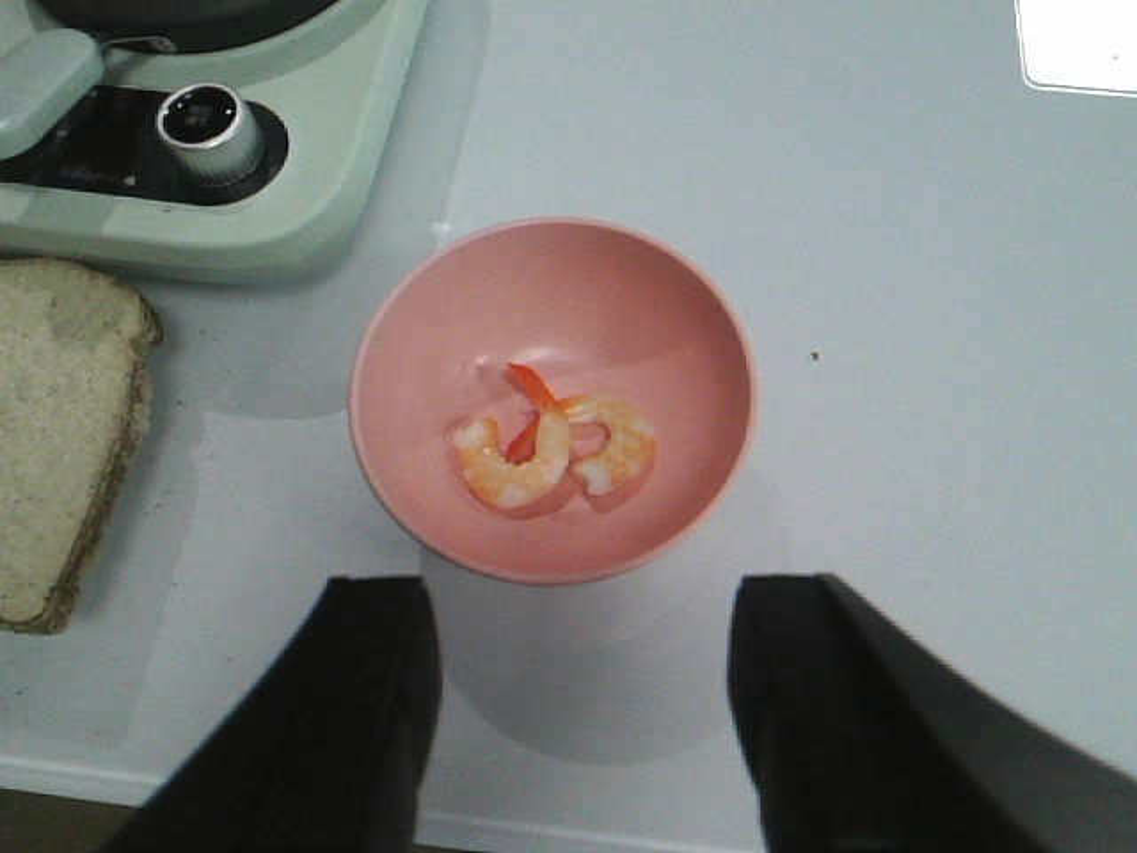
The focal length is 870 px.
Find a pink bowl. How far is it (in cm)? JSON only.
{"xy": [581, 301], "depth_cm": 33.4}
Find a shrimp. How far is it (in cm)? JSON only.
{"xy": [626, 454], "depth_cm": 32.2}
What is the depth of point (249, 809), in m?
0.072
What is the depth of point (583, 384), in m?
0.340
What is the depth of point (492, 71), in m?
0.427
